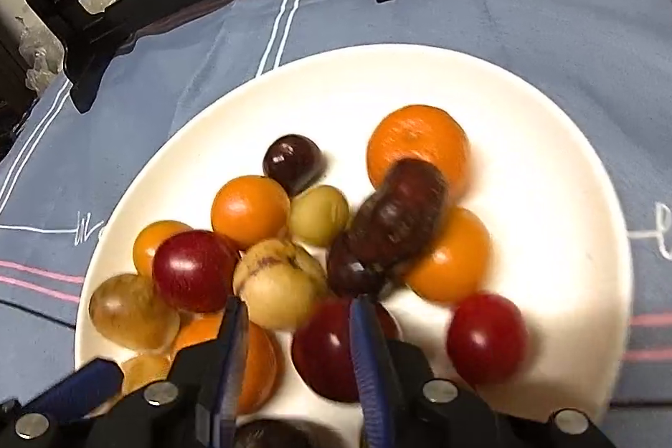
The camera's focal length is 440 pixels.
If the picture were mirrored top-to-bottom, would the red plum at (332,351) then sit nearer the bottom edge than the blurred dark plum at (405,210)?
no

If this image loads line by line from the top down, which of the blurred dark plum at (405,210) or the red plum at (332,351) appears on screen first?
the blurred dark plum

